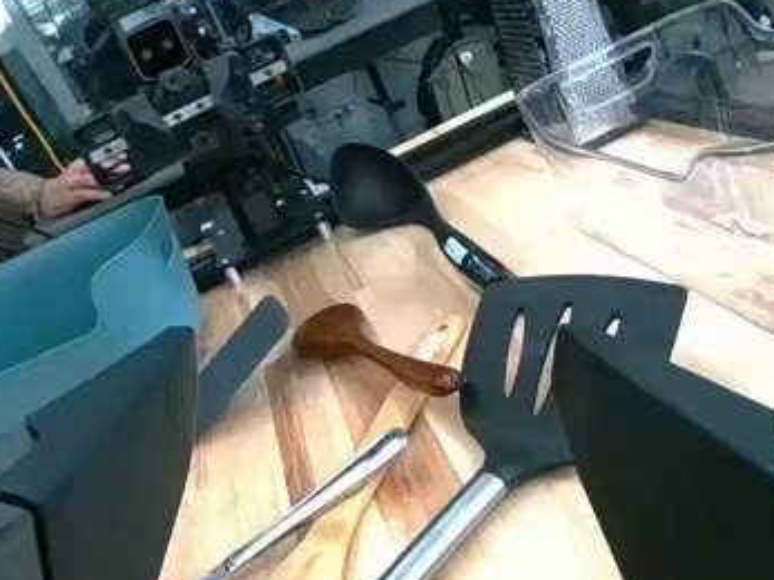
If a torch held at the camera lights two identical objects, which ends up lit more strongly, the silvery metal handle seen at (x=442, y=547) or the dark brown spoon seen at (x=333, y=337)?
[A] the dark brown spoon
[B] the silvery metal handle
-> B
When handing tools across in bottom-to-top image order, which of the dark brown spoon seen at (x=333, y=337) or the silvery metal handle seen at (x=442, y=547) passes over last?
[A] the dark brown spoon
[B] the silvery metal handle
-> A
